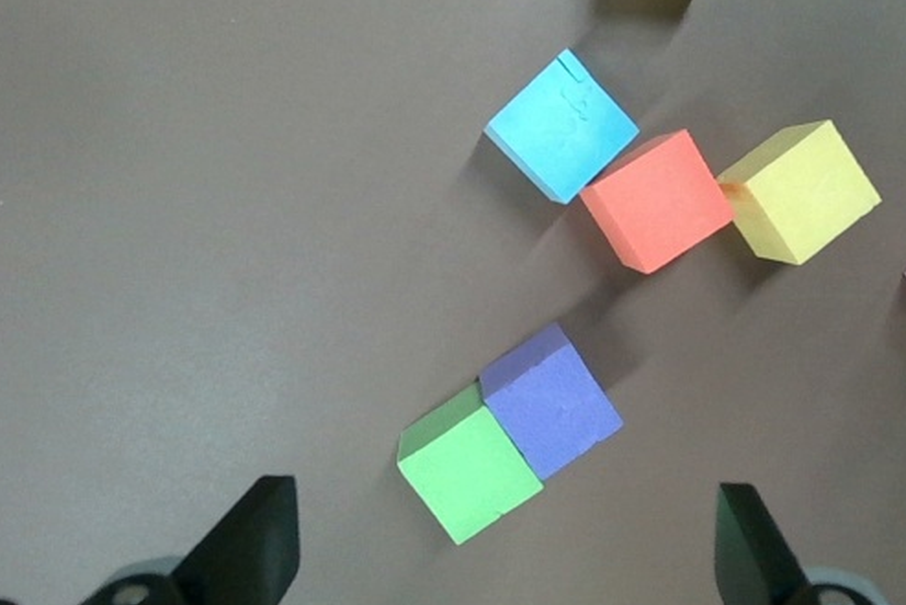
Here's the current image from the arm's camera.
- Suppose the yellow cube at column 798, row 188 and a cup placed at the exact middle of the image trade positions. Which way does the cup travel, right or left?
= right
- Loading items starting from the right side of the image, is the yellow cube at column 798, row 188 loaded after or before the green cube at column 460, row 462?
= before
